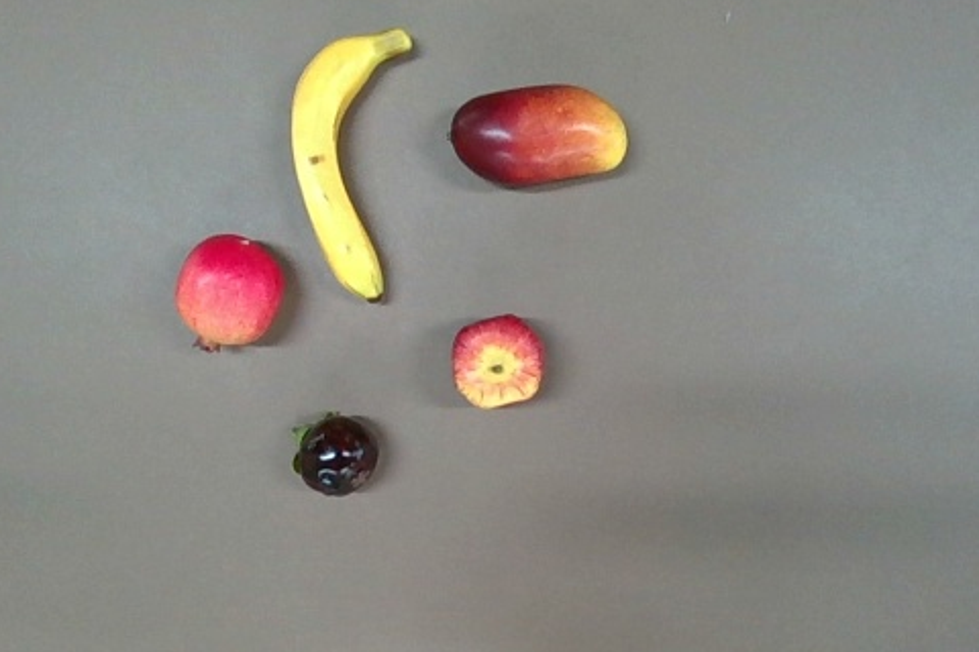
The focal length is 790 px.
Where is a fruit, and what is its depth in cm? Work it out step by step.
Position in the image: (541, 133)
Opposite edges: (455, 148), (622, 121)
Size in pixels = √((622 - 455)² + (148 - 121)²) = 169 px
Real size ≈ 11.6 cm
Depth = focal length · real size / size in pixels = 790 · 11.6 / 169 = 54.2 cm
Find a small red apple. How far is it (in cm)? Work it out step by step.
Position in the image: (496, 351)
Opposite edges: (453, 373), (542, 350)
Size in pixels = √((542 - 453)² + (373 - 350)²) = 92 px
Real size ≈ 6.4 cm
Depth = focal length · real size / size in pixels = 790 · 6.4 / 92 = 55.0 cm
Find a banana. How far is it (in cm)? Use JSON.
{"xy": [347, 62], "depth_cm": 54.9}
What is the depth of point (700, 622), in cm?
65.0
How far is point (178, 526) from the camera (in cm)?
65.2
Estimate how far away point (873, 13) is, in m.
0.56
